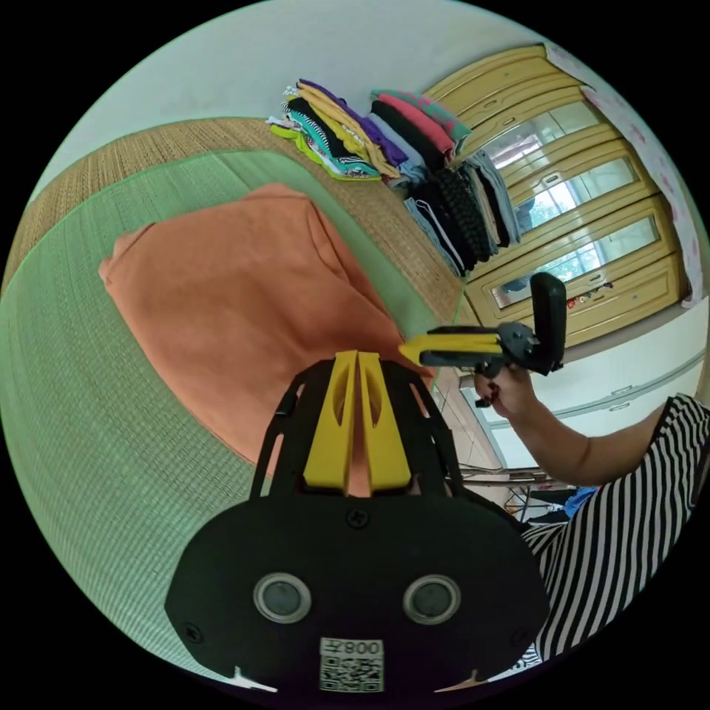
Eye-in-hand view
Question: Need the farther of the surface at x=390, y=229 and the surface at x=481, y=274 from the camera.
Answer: the surface at x=481, y=274

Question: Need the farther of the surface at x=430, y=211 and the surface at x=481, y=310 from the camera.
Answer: the surface at x=481, y=310

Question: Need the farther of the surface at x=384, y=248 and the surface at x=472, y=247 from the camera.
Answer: the surface at x=472, y=247

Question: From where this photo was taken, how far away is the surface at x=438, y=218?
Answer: ~907 millimeters

